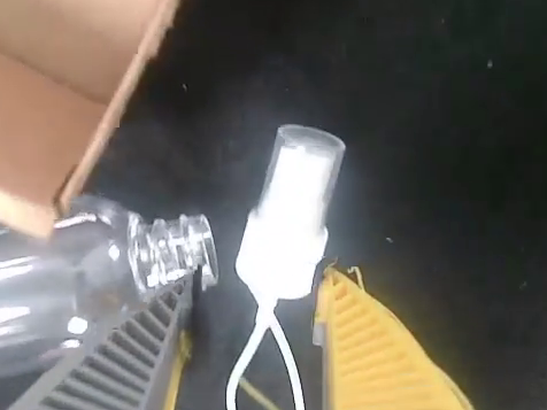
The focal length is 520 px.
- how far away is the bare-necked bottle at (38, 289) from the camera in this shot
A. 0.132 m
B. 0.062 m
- A. 0.132 m
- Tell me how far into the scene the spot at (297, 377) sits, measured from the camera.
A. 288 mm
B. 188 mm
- B. 188 mm
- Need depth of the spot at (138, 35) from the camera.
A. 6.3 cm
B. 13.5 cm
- B. 13.5 cm
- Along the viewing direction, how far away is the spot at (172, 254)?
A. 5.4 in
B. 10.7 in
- A. 5.4 in
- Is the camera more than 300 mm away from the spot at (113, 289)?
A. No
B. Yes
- A. No
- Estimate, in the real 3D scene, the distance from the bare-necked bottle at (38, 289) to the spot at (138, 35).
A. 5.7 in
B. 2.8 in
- B. 2.8 in
